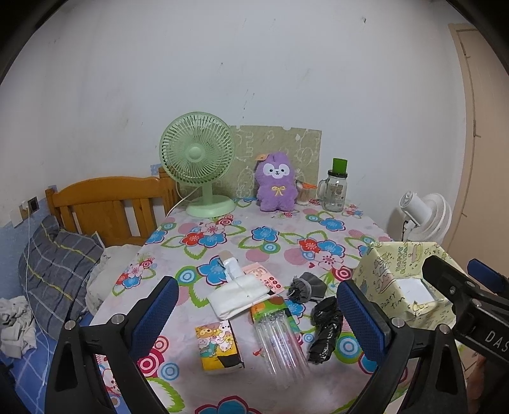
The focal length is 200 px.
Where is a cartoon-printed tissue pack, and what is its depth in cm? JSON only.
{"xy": [219, 346], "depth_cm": 21.2}
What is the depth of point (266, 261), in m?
0.412
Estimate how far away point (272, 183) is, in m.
0.639
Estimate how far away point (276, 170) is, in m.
0.649
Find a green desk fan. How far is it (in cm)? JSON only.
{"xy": [199, 159], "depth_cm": 48.7}
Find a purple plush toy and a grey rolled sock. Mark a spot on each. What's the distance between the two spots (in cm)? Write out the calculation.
Purple plush toy: pixel (277, 183), depth: about 63.6 cm
Grey rolled sock: pixel (307, 287), depth: about 29.3 cm
Difference in the image plane: about 23.1 cm
Depth difference = 63.6 - 29.3 = 34.3 cm
Distance = sqrt(difference in the image plane^2 + depth difference^2) = sqrt(23.1^2 + 34.3^2) = 41.4 cm
